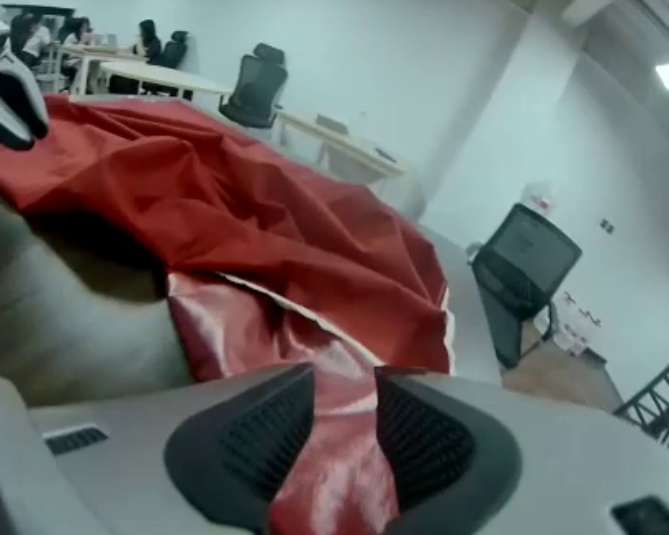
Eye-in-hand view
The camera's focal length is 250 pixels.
Depth to the surface at (556, 203), please.
(1) 9.4 ft
(2) 15.3 ft
(3) 5.8 ft
(4) 25.0 ft
3

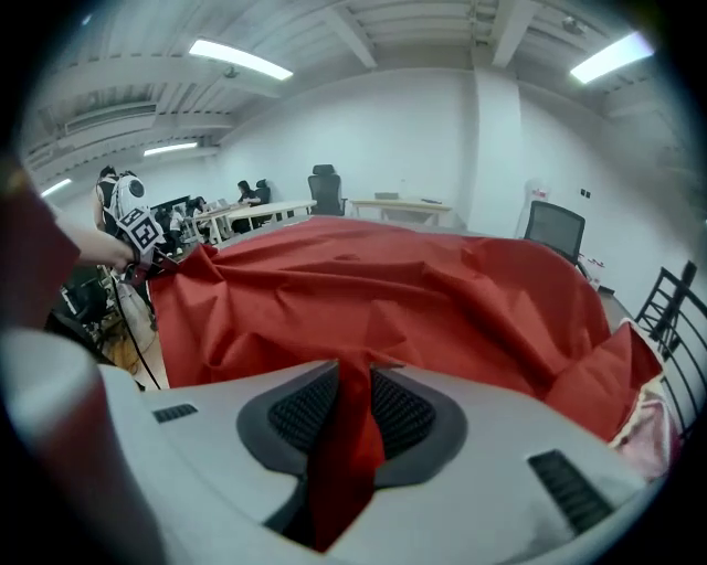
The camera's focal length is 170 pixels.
Depth to the surface at (319, 132), please.
(1) 4.5 ft
(2) 7.0 ft
2

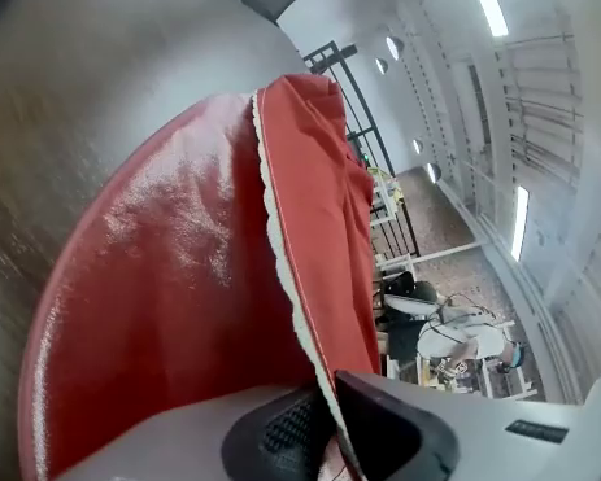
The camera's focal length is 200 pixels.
Depth to the surface at (386, 262), please.
(1) 6.2 ft
(2) 12.7 ft
(3) 26.0 ft
2

